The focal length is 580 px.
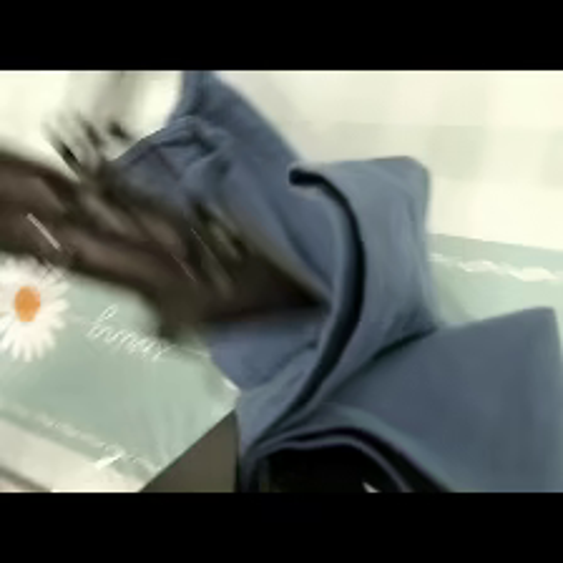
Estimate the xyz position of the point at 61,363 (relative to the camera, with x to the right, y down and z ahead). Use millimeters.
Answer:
(-193, 53, 609)

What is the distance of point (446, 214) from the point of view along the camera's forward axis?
0.425m

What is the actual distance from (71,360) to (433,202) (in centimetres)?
38.9

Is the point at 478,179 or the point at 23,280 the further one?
the point at 23,280

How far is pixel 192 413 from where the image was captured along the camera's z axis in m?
0.530

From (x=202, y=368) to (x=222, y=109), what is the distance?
0.234 m

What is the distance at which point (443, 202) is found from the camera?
42.6 centimetres

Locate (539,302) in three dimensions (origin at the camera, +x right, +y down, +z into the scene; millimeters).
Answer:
(201, -7, 394)

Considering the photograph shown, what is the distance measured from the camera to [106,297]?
58.4cm

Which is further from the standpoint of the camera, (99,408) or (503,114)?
(99,408)

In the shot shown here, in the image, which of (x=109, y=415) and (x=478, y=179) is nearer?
(x=478, y=179)

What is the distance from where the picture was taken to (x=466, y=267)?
416 mm

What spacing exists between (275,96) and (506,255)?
0.770 feet

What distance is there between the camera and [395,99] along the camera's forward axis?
1.472 ft

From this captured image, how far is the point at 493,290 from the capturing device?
16.05 inches

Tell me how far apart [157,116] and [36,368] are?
296 millimetres

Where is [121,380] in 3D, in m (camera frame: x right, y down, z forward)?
(-0.121, 0.067, 0.570)

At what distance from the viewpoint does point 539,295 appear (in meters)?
0.395

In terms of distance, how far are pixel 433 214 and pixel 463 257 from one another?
0.039 meters

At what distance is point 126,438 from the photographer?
0.565 m

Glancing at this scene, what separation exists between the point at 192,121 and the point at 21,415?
1.201 ft
